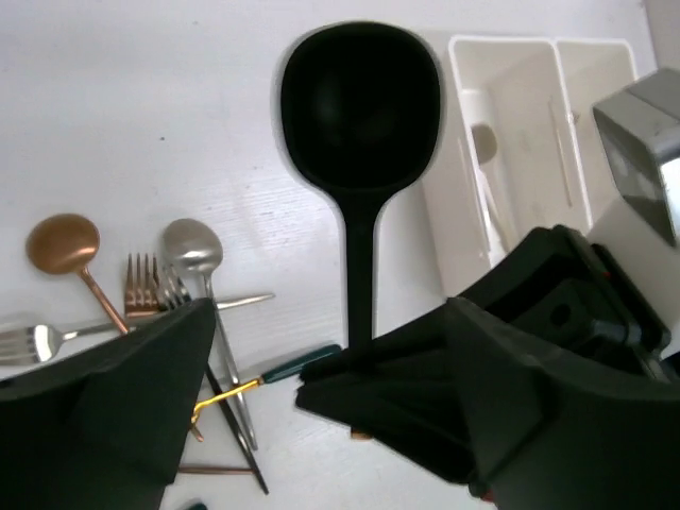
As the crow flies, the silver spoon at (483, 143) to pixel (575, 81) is 0.18 meters.
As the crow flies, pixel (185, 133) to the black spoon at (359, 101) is 0.29 meters.
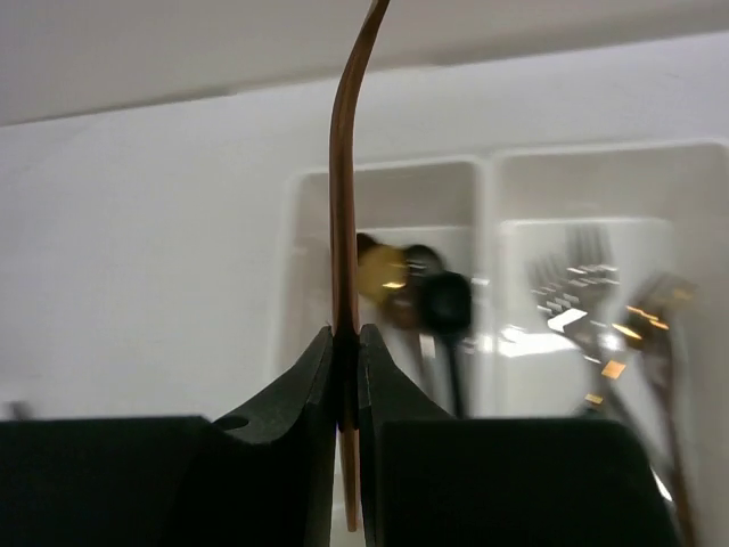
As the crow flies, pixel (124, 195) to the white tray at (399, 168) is 0.35 meters.
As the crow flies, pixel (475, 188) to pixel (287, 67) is 0.28 meters.
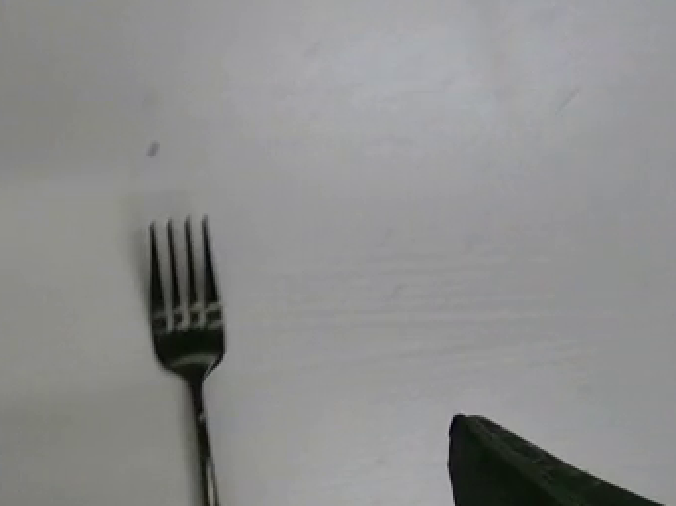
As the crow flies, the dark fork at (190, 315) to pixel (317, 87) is 0.09 meters.
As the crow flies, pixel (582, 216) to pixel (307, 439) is 0.14 meters.
